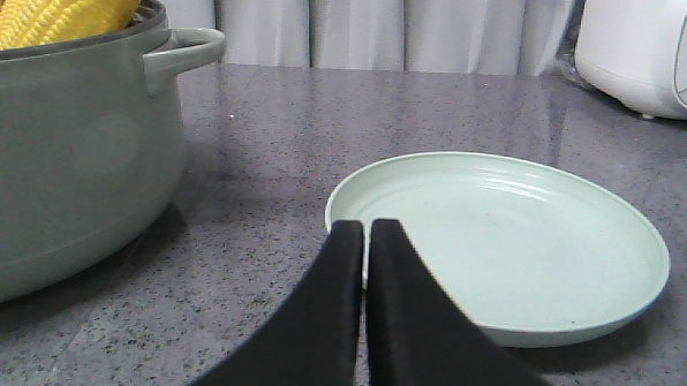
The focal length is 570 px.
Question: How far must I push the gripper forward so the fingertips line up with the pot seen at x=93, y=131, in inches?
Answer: Roughly 6.4 in.

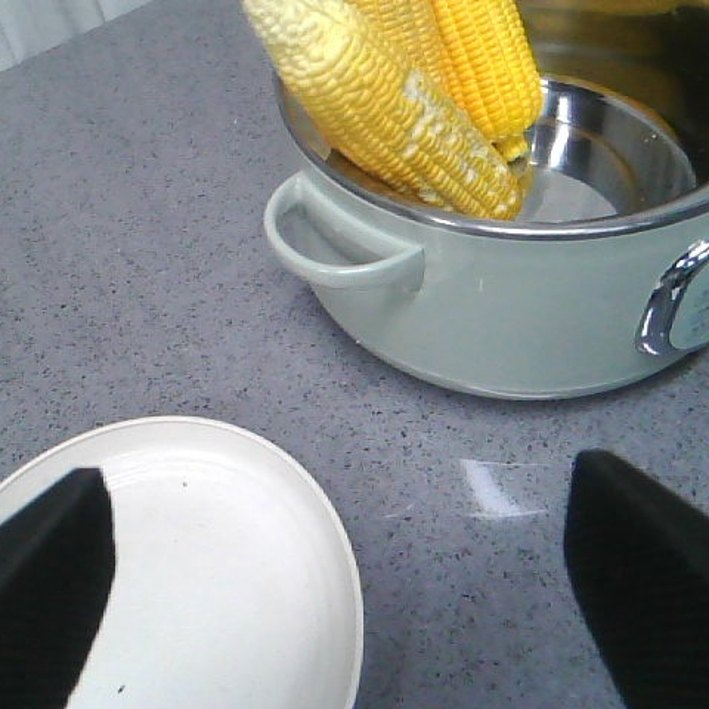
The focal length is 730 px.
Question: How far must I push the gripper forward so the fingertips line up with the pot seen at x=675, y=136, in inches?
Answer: Roughly 11.5 in.

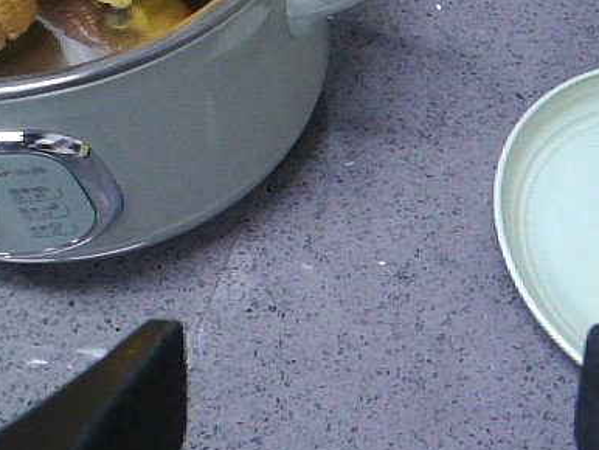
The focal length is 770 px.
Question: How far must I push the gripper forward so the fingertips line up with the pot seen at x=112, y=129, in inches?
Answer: Roughly 6.4 in.

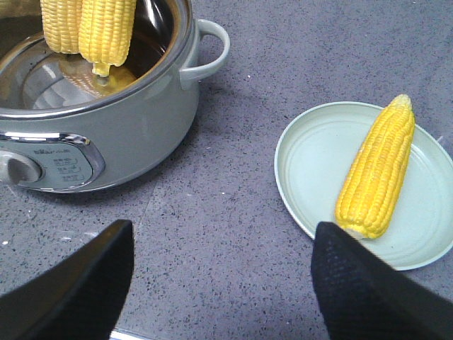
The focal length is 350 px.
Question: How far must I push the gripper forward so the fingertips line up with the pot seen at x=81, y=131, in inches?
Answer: Roughly 6.1 in.

